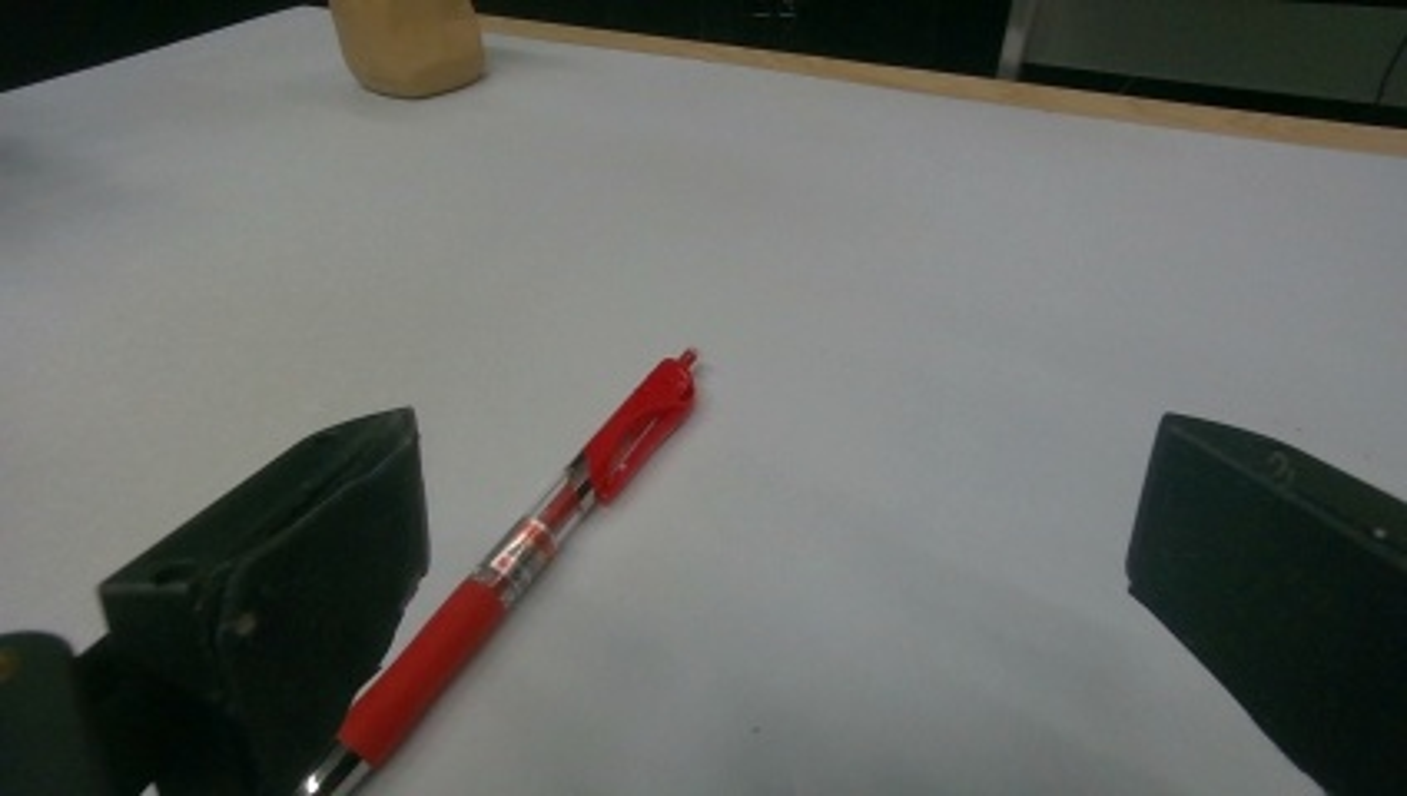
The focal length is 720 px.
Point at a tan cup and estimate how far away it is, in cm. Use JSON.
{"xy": [413, 41], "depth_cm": 40.3}
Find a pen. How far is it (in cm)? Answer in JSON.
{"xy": [383, 714], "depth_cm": 13.7}
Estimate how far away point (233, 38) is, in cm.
54.4
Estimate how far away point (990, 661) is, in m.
0.151
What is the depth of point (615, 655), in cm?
15.6
